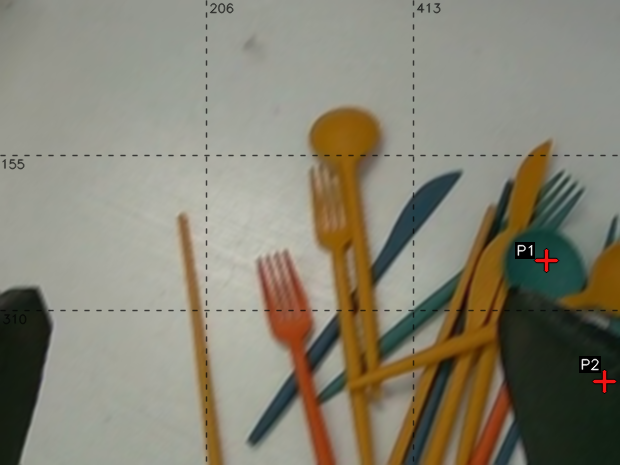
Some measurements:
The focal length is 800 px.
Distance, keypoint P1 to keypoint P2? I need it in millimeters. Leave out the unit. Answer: 320
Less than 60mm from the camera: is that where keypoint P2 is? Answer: No.
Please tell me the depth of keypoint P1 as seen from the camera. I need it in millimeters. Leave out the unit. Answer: 412
